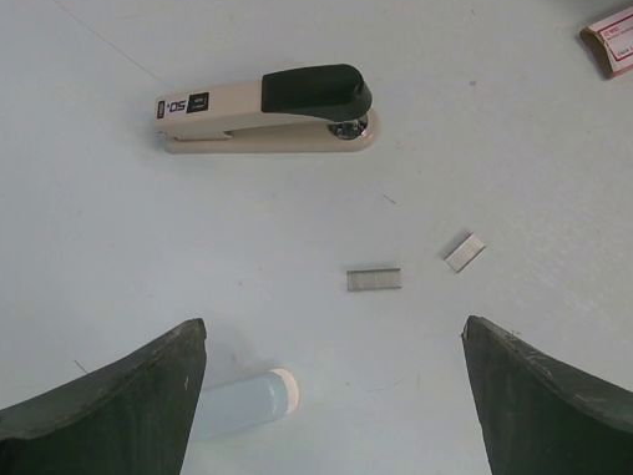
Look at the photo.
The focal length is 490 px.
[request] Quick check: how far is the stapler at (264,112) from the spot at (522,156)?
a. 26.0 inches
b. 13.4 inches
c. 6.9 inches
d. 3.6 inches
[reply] c
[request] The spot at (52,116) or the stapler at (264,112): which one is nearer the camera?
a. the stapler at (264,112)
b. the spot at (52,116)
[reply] a
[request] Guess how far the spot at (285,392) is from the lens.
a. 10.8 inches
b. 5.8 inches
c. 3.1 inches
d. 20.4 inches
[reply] a
